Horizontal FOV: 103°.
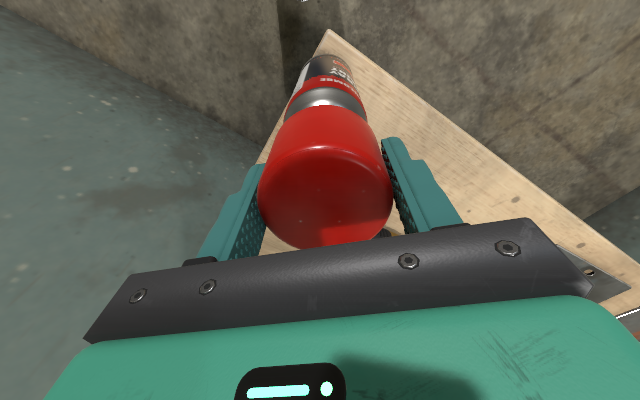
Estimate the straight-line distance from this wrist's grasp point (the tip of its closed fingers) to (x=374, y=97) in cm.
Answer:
20.7

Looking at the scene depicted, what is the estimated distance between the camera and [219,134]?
3.951ft

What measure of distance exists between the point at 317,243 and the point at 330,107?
0.07 meters

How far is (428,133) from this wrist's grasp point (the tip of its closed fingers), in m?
0.25

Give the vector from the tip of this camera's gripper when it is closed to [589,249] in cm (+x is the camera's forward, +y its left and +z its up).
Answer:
(31.7, -48.9, -11.0)

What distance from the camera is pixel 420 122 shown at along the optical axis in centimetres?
33.5

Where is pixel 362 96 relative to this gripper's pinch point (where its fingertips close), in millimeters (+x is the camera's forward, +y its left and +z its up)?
(165, -49, 108)

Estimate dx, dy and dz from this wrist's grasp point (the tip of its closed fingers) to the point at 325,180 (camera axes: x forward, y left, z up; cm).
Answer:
(-4.3, 0.1, -1.2)

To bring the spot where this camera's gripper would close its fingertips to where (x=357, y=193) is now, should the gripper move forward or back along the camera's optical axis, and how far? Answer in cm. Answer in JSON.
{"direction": "back", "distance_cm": 4.0}

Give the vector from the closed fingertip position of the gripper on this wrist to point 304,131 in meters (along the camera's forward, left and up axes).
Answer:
(-0.037, 0.010, 0.010)

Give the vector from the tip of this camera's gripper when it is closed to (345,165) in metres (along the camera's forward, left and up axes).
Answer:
(-0.048, -0.007, -0.006)

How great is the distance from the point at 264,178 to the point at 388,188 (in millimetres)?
54

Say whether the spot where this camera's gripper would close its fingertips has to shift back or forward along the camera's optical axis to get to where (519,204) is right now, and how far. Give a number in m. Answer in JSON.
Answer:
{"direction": "forward", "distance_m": 0.259}

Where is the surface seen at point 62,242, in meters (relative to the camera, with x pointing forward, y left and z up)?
(0.575, 0.577, -0.095)

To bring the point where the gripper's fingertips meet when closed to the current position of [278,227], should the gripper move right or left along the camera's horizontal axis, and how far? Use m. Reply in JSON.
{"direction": "left", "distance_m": 0.023}

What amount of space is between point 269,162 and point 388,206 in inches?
2.23

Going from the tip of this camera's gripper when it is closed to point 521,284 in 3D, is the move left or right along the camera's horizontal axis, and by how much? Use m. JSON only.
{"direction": "right", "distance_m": 0.035}

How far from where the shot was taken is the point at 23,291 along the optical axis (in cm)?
48.7

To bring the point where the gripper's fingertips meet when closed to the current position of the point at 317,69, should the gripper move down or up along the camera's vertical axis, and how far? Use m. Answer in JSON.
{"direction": "up", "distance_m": 0.093}

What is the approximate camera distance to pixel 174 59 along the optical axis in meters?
1.10
